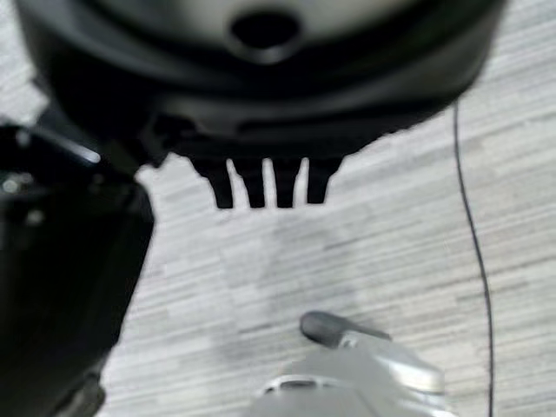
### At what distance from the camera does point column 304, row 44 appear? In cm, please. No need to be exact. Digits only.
5

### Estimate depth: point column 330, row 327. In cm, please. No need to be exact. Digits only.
55

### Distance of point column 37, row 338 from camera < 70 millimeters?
yes

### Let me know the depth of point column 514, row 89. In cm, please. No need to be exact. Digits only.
56

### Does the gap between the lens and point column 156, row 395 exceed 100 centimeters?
no

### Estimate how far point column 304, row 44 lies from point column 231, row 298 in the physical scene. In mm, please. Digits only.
672

